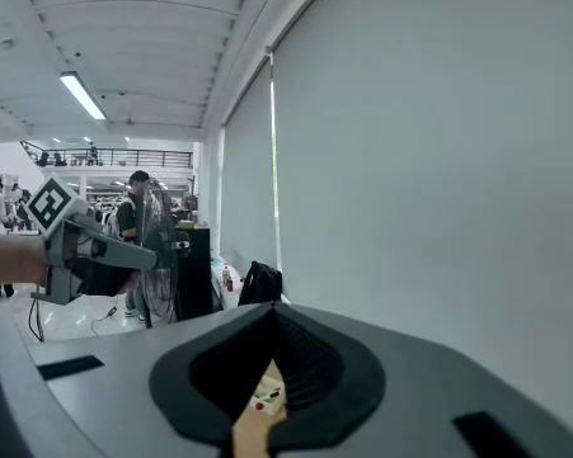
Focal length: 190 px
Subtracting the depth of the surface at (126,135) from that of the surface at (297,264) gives -5.1 feet.
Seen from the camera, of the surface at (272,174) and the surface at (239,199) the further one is the surface at (239,199).
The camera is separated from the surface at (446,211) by 1.5 feet.
